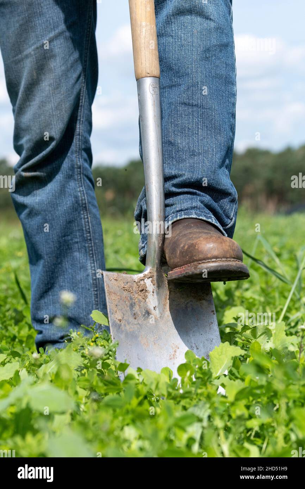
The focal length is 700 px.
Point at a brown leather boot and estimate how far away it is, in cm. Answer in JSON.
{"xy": [202, 254], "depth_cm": 109.8}
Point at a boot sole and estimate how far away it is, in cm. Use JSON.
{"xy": [210, 272], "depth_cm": 110.3}
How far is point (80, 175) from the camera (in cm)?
141.1
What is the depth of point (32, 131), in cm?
136.2
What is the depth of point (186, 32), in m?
1.205
